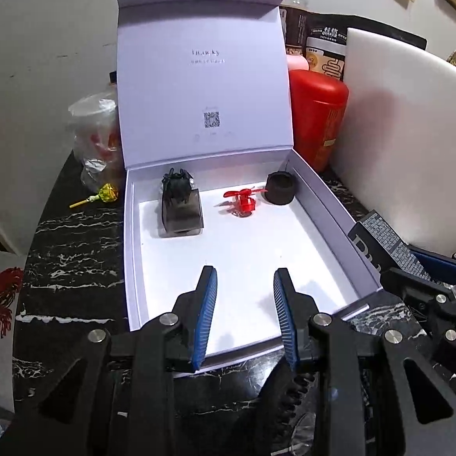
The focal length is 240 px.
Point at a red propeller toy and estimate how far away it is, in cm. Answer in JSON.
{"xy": [242, 201], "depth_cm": 29.3}
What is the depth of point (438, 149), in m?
0.212
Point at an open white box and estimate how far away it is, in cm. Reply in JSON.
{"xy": [337, 217], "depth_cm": 25.6}
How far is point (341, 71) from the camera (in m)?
0.331
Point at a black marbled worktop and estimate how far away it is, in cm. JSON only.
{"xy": [67, 259], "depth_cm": 23.0}
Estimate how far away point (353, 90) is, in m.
0.298
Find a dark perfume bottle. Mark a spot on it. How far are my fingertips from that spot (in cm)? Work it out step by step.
Where the fingertips would meet: at (242, 274), depth ≈ 13.1 cm
Dark perfume bottle: at (181, 209), depth ≈ 25.4 cm
Forward = object depth - fingertip depth = 25.4 - 13.1 = 12.3 cm
Right of the fingertips ≈ -6.6 cm
Down from the fingertips ≈ -3.7 cm
Distance = √(forward² + right² + down²) = √(12.3² + (-6.6)² + (-3.7)²) = 14.4 cm
